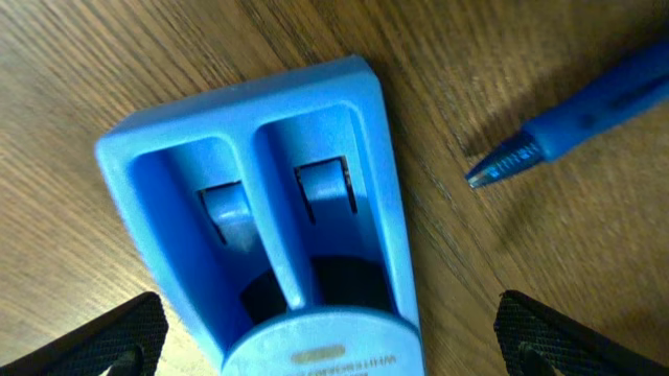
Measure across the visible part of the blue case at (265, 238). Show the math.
True size ≈ 5.2 cm
Edge pixels: (146, 262), (401, 212)
Apparent size = √((401 - 146)² + (262 - 212)²) = 260 px
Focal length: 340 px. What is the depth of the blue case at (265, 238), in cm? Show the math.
Distance = focal length × true size / apparent size = 340 × 5.2 / 260 = 6.8 cm
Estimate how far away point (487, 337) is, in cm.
12.7
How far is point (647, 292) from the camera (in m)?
0.12
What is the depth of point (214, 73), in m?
0.07
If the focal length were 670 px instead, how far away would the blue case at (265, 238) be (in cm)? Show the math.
Distance = focal length × true size / apparent size = 670 × 5.2 / 260 = 13.4 cm
